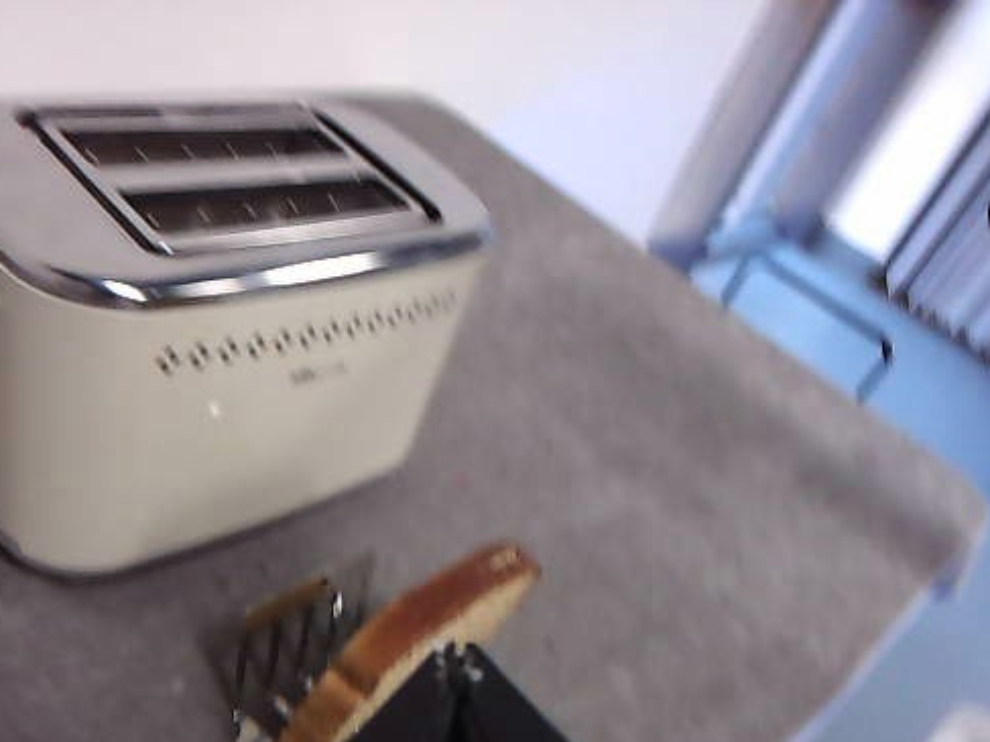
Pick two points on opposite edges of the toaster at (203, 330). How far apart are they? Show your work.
Real span ≈ 21.6 cm
Endpoints: (202, 107), (205, 540)
Span in the image = √((205 - 202)² + (540 - 107)²) = 433 px
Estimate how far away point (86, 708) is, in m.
0.410
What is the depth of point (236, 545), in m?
0.503
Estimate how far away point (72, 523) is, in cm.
41.0
